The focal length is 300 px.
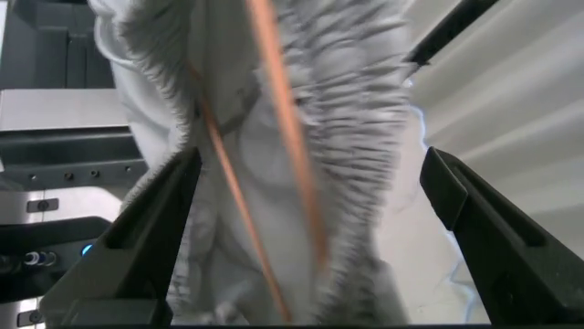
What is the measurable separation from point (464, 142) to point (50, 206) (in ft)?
4.242

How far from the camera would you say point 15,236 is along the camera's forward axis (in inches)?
10.68

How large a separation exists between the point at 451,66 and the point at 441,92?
0.403ft

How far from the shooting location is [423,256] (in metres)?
1.145

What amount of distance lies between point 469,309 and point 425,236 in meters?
0.314

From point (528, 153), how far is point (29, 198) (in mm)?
1217

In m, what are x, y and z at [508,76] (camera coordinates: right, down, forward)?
(0.757, -0.304, 0.999)

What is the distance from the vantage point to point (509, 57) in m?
1.004

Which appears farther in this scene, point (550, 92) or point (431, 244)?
point (431, 244)

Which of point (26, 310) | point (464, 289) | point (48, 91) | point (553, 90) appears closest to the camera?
point (26, 310)

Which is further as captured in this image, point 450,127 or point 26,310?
point 450,127

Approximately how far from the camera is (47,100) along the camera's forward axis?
32.4cm

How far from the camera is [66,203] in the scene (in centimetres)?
28.9

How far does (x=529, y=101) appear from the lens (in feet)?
3.061

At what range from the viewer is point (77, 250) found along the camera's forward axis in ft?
0.954

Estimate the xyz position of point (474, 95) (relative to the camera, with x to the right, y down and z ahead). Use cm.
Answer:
(71.2, -26.5, 111.5)

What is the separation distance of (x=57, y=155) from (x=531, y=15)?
1277 millimetres

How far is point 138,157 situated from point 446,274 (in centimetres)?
122.0

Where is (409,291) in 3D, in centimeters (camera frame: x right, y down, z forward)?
(44.4, 47.0, 108.1)

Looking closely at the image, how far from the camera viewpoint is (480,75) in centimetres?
110.6

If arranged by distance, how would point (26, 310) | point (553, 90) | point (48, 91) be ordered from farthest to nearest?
1. point (553, 90)
2. point (48, 91)
3. point (26, 310)

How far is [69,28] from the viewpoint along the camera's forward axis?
0.355 m

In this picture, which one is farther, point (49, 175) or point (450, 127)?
point (450, 127)
